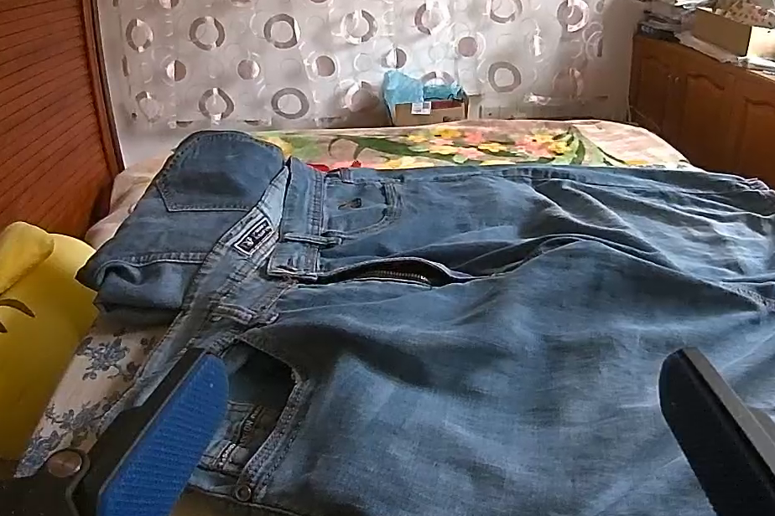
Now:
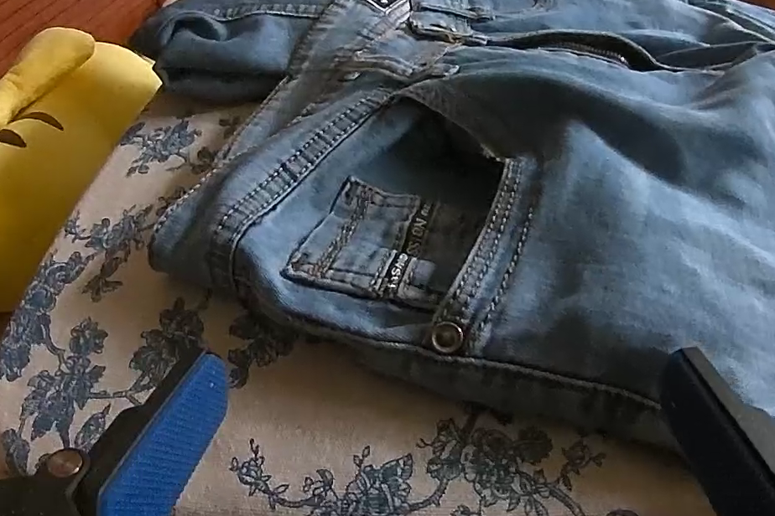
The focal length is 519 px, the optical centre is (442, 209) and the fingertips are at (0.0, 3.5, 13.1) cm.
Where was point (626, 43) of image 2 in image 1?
[426, 263]
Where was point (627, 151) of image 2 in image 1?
[385, 368]
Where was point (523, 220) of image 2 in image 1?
[296, 425]
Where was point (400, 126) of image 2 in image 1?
[242, 358]
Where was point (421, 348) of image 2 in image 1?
[231, 497]
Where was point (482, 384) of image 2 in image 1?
out of view
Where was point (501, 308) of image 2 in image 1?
[272, 478]
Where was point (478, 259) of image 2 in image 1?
[264, 450]
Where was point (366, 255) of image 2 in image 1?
[212, 444]
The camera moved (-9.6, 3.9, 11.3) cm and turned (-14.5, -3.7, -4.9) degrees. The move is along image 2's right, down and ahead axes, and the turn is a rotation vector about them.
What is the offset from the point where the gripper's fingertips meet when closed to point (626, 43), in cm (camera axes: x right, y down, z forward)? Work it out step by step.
Match in image 1: (426, 263)
Lens distortion: too large to triangulate
Depth by eye ~ 28.7 cm
Right of the camera ~ 11.1 cm
Down from the camera ~ -10.0 cm
From the fingertips = (right, down, depth) - fingertips = (11.1, -10.0, 28.7) - (0.0, 3.5, 13.1) = (11.1, -13.5, 15.6) cm
Between the fingers? no
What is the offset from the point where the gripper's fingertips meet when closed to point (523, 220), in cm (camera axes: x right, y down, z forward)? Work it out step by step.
Match in image 1: (296, 425)
Lens distortion: too large to triangulate
Depth by eye ~ 17.0 cm
Right of the camera = (x - centre x) * depth / focal length = (523 - 442) * 17.0 / 519 = 2.7 cm
Down from the camera = (y - centre y) * depth / focal length = (220 - 209) * 17.0 / 519 = 0.4 cm
From the fingertips = (right, down, depth) - fingertips = (2.7, 0.4, 17.0) - (0.0, 3.5, 13.1) = (2.7, -3.1, 3.9) cm
Between the fingers? no
